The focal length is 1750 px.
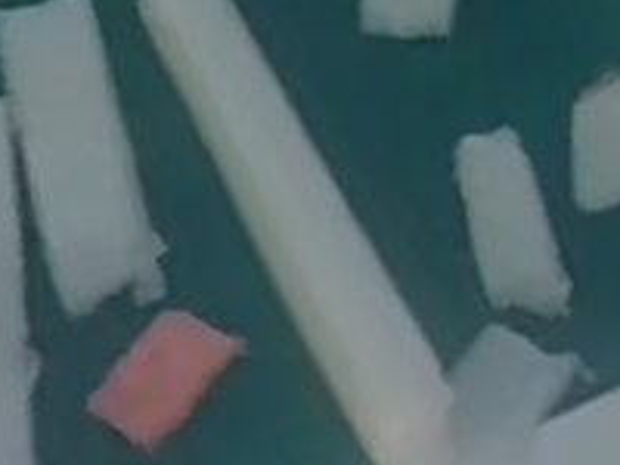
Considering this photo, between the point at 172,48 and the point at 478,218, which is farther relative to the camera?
the point at 172,48

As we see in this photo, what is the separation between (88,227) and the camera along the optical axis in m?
0.562

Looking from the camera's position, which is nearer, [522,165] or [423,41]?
[522,165]

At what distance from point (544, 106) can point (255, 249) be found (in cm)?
10.7

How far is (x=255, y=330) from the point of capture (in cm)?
53.7

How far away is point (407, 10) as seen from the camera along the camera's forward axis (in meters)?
0.605

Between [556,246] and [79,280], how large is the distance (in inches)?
5.79

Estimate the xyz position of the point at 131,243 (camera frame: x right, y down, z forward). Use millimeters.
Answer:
(-56, 3, 560)

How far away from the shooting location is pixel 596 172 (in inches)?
21.72

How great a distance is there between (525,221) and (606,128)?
5.2 centimetres

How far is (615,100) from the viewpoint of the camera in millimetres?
562

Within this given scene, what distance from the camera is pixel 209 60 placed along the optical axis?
58.3 centimetres

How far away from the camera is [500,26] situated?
0.606 metres

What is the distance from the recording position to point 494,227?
528 mm

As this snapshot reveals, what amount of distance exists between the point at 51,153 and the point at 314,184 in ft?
0.332

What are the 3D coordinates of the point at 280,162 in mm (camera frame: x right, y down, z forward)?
(-9, -22, 545)

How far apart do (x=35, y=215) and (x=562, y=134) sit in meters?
0.170

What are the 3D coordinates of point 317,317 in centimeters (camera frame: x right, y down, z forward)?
(0.2, 2.4, 50.6)

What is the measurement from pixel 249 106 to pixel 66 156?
0.065 metres

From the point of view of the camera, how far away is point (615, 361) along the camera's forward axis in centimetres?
51.2
